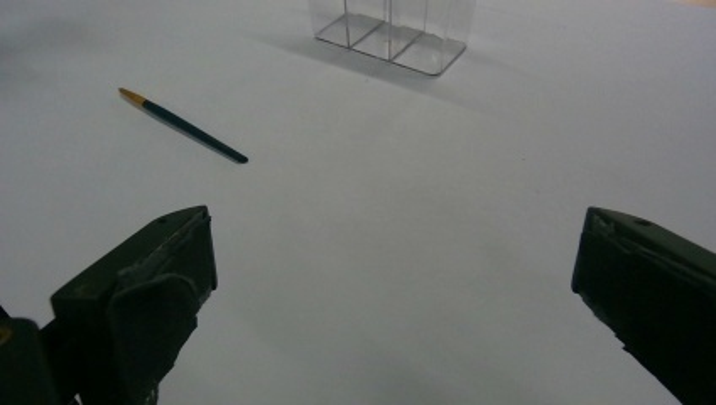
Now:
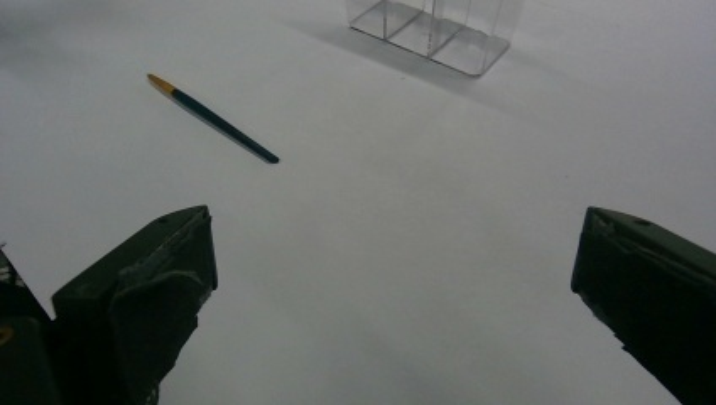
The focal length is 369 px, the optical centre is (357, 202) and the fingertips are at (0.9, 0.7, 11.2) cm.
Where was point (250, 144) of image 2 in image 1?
[220, 147]
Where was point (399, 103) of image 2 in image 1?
[363, 103]
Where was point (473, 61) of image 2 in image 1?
[432, 62]
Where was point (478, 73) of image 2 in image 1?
[438, 72]
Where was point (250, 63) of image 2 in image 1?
[220, 74]
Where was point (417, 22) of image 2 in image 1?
[379, 31]
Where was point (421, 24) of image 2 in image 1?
[383, 32]
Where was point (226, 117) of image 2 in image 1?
[196, 123]
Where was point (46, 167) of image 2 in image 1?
[16, 179]
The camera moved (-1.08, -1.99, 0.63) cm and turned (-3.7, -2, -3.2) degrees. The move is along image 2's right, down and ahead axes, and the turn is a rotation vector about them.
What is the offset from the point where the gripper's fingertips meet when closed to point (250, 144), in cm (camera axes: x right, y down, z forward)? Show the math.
Same point in image 1: (220, 147)
Lens distortion: small
Corrected for the turn = (220, 147) rotated by (3.7, 2, 3.2) degrees = (237, 116)
Disparity in y = 116 - 144 = -28 px
Pixels from centre = 116 - 202 = -86 px
Depth = (focal length * move down - pixels from centre * move ahead) / disparity = (369 * (-1.99) - (-86) * 0.63) / (-28) = (-734.31 - (-54.18)) / (-28) = -680.13 / (-28) = 24.3 cm
Right of the camera = (x - centre x) * depth / focal length = (250 - 357) * 24.3 / 369 = -7.0 cm
Down from the camera = (y - centre y) * depth / focal length = (144 - 202) * 24.3 / 369 = -3.8 cm
From the fingertips = (right, down, depth) - fingertips = (-7.0, -3.8, 24.3) - (0.9, 0.7, 11.2) = (-7.9, -4.5, 13.1) cm
Between the fingers? no
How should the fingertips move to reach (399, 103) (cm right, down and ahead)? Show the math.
Same point in image 1: (363, 103)
Lens distortion: small
Corrected for the turn = (363, 103) rotated by (3.7, 2, 3.2) degrees = (382, 78)
Disparity in y = 78 - 103 = -25 px
Pixels from centre = 78 - 202 = -124 px
Depth = (focal length * move down - pixels from centre * move ahead) / disparity = (369 * (-1.99) - (-124) * 0.63) / (-25) = (-734.31 - (-78.12)) / (-25) = -656.19 / (-25) = 26.2 cm
Right of the camera = (x - centre x) * depth / focal length = (399 - 357) * 26.2 / 369 = 3.0 cm
Down from the camera = (y - centre y) * depth / focal length = (103 - 202) * 26.2 / 369 = -7.0 cm
From the fingertips = (right, down, depth) - fingertips = (3.0, -7.0, 26.2) - (0.9, 0.7, 11.2) = (2.1, -7.7, 15.0) cm
Between the fingers? no
